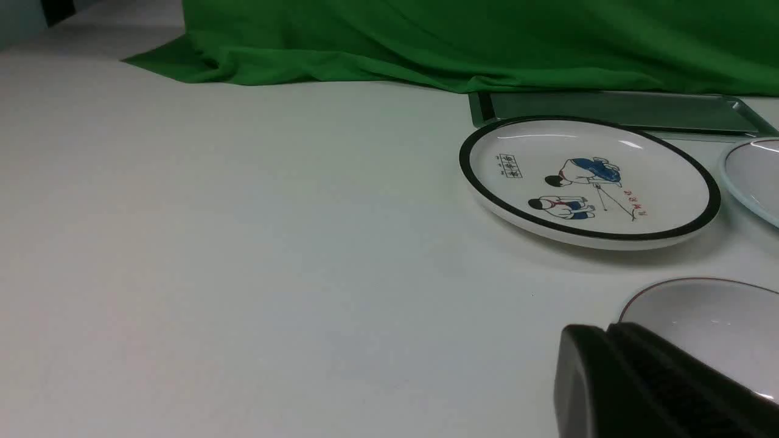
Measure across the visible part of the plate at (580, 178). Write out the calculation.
Physical size: about 18.5 cm
Opposite edges: (459, 159), (719, 207)
Apparent size = sqrt((719 - 459)^2 + (207 - 159)^2) = 264 px
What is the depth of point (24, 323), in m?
0.31
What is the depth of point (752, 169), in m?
0.46
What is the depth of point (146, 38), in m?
0.72
